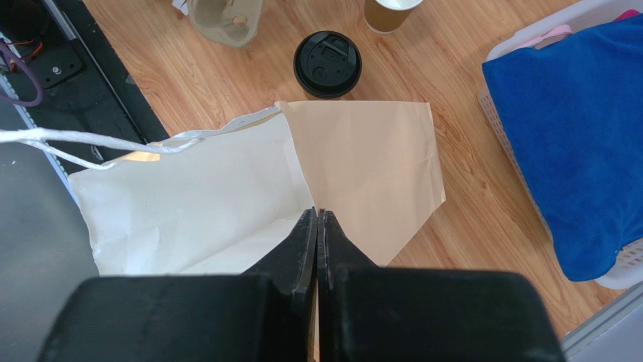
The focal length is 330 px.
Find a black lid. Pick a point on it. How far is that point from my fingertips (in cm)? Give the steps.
Where the fingertips would meet: pixel (316, 217), depth ≈ 14.9 cm
Black lid: pixel (327, 54), depth ≈ 41.2 cm
Ahead = object depth - fingertip depth = 41.2 - 14.9 = 26.3 cm
Right of the fingertips ≈ 1.3 cm
Down from the fingertips ≈ -17.7 cm
Straight-line distance = √(ahead² + right² + down²) = √(26.3² + 1.3² + (-17.7)²) = 31.7 cm
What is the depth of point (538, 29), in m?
0.422
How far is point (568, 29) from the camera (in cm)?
42.3
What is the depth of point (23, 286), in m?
0.466
